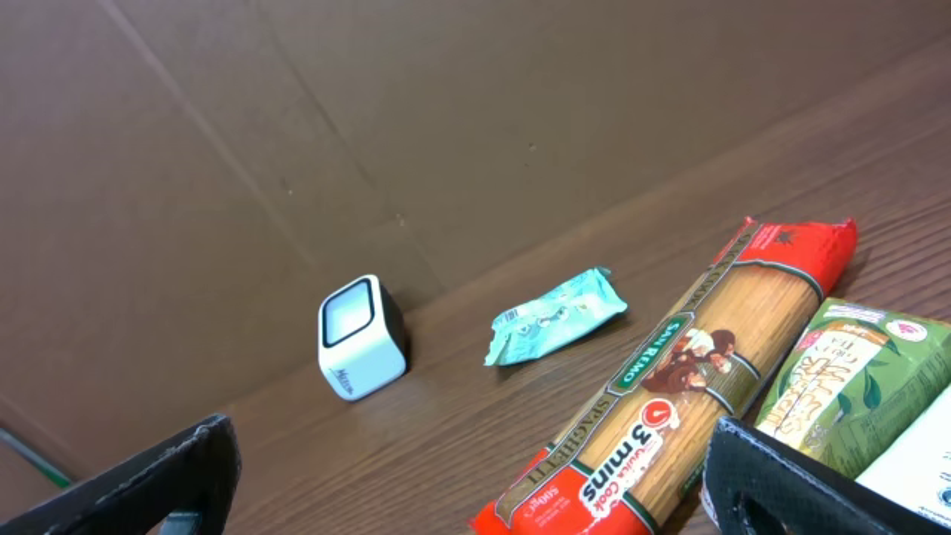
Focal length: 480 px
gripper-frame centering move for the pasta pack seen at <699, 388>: Right by 12.9 centimetres / down by 10.6 centimetres.
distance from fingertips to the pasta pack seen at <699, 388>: 22.4 centimetres.
